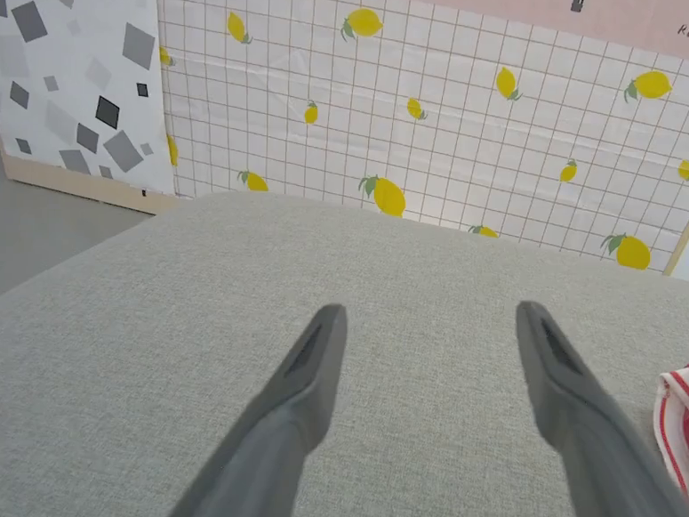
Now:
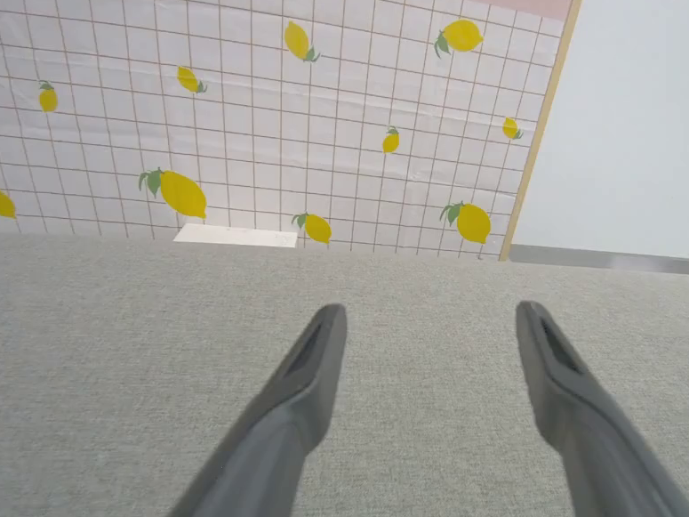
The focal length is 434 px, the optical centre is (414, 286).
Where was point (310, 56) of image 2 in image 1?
[514, 96]
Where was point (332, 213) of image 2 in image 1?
[503, 228]
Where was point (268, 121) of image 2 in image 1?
[468, 146]
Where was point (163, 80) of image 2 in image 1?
[395, 107]
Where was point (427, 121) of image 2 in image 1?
[605, 157]
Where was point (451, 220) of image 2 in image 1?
[611, 249]
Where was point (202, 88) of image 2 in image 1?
[423, 116]
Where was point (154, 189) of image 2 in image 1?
[368, 191]
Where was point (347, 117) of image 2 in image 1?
[534, 148]
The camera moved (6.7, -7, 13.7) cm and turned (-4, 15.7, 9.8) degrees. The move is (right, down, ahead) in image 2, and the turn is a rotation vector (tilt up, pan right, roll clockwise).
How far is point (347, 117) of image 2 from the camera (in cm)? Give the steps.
In image 1: (534, 148)
Lens distortion: small
Without the rotation = (534, 148) rotated by (4, -15.7, -9.8) degrees = (387, 110)
Parallax in x = 387 − 347 = 40 px
Pixels from centre = 387 − 414 = -27 px
Depth = (focal length × move right − pixels from centre × move ahead) ÷ parallax = (434 × 6.7 − (-27) × 13.7) ÷ 40 = (2907.8 − (-369.9)) ÷ 40 = 3277.7 ÷ 40 = 81.9 cm
